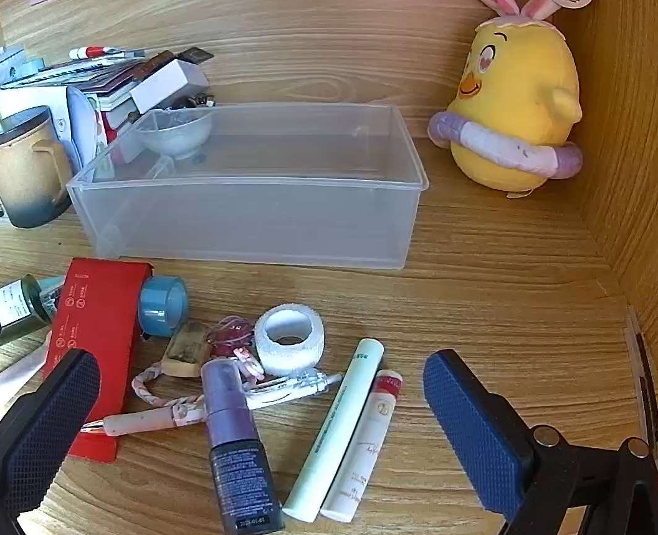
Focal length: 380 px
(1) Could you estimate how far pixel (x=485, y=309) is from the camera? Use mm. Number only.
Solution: 255
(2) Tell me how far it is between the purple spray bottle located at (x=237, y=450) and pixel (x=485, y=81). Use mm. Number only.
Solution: 340
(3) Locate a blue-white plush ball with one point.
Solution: Blue-white plush ball not found.
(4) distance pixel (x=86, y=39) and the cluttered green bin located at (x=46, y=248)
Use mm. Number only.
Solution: Not in the image.
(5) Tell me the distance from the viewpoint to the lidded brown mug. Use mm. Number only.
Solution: 282
